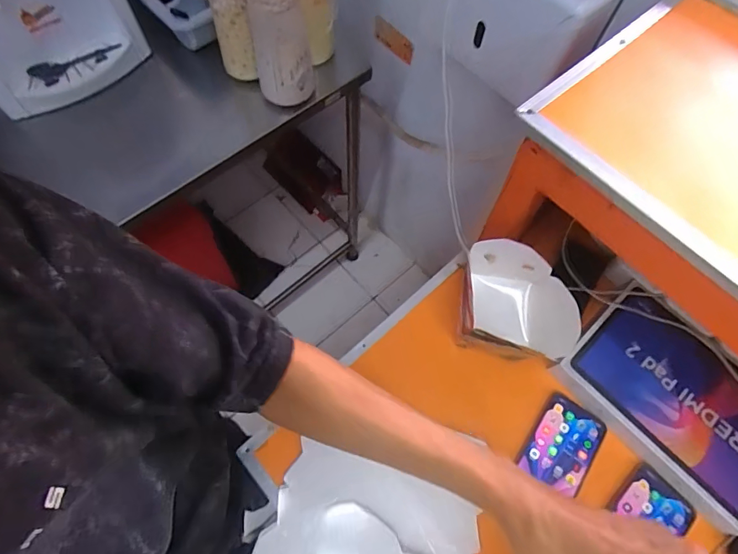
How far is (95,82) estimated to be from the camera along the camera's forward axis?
79.7 cm

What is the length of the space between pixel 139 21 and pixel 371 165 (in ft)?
2.421

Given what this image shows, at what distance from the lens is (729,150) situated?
0.553m

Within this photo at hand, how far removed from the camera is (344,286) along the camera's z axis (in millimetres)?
1688

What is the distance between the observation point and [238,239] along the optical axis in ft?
5.714

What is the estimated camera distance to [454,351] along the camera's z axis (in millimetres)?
789

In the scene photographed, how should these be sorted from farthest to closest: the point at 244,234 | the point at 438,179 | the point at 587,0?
the point at 244,234 > the point at 438,179 > the point at 587,0

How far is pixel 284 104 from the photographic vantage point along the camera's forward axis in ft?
2.646

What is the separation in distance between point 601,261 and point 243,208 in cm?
143.6

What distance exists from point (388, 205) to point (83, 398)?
1.393 metres

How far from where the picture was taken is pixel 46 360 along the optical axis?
231 mm

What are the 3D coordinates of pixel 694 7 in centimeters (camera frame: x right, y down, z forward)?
(33.7, -27.9, 44.3)

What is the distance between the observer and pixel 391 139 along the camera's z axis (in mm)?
1240

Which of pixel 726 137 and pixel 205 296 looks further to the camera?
pixel 726 137

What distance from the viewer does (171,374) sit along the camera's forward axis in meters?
0.298

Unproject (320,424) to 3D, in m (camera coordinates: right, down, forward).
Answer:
(-0.038, 0.116, 0.353)

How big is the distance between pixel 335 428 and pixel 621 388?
414 millimetres

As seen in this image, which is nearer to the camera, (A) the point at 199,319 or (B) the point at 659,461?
(A) the point at 199,319

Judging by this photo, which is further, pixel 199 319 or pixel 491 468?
pixel 491 468

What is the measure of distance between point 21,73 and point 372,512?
2.923 feet

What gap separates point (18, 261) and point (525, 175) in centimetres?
41.9

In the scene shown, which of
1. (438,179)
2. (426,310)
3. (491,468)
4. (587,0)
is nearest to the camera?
(491,468)

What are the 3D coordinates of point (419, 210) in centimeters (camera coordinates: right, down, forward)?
(17.7, -23.3, 154.0)
